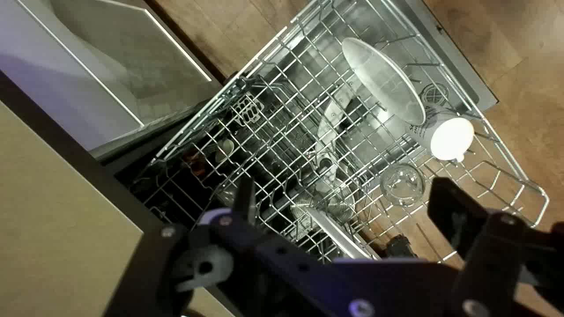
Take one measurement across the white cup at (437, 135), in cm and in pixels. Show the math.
Real span ≈ 7.7 cm
Opposite edges: (430, 150), (451, 111)
Span in pixels = √((451 - 430)² + (150 - 111)²) = 44 px
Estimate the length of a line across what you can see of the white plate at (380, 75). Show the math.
Real span ≈ 18.7 cm
Opposite edges: (348, 38), (423, 122)
Span in pixels = √((423 - 348)² + (122 - 38)²) = 113 px
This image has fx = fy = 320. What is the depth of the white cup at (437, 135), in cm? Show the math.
Depth = focal length × real span / span in pixels = 320 × 7.7 / 44 = 56.0 cm
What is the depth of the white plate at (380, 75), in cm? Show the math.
Depth = focal length × real span / span in pixels = 320 × 18.7 / 113 = 53.0 cm
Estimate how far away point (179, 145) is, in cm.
58.3
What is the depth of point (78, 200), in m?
0.413
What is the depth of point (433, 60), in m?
0.520
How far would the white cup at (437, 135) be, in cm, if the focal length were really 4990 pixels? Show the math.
Depth = focal length × real span / span in pixels = 4990 × 7.7 / 44 = 873.2 cm
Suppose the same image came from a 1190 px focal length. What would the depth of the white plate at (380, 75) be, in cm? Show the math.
Depth = focal length × real span / span in pixels = 1190 × 18.7 / 113 = 196.9 cm
